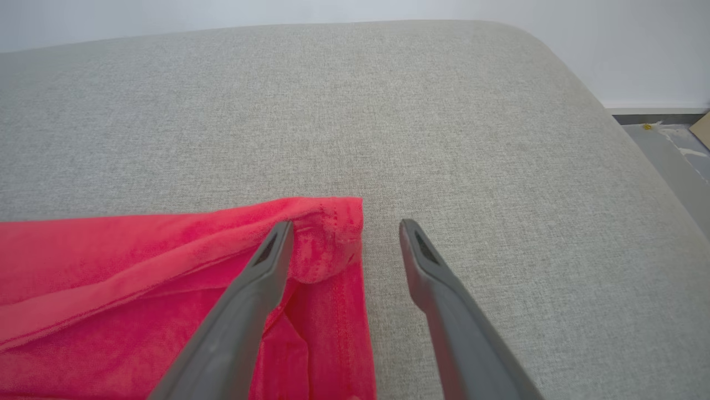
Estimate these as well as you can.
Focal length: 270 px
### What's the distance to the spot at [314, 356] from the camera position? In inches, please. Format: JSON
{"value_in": 5.0}

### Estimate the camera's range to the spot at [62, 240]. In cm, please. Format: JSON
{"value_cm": 14.3}

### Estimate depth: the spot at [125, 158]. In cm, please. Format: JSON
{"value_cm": 18.6}

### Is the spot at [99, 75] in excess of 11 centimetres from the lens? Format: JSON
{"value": true}

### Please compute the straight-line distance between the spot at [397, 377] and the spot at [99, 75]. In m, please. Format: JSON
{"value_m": 0.351}

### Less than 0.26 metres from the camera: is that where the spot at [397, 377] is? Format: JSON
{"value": true}

